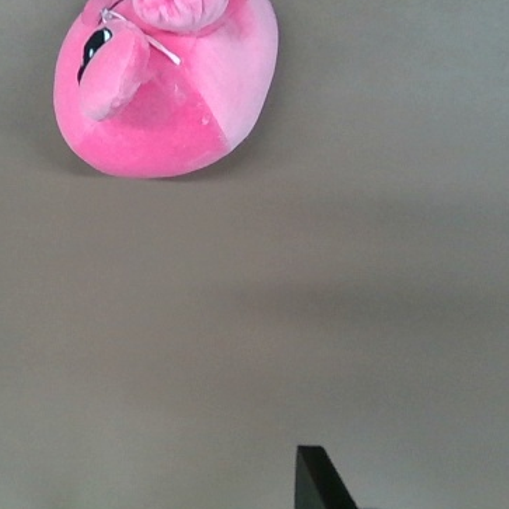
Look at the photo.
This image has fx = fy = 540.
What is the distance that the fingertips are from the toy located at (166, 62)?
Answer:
10.2 in
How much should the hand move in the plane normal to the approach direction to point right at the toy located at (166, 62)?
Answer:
right by 0.2 in; up by 6.5 in
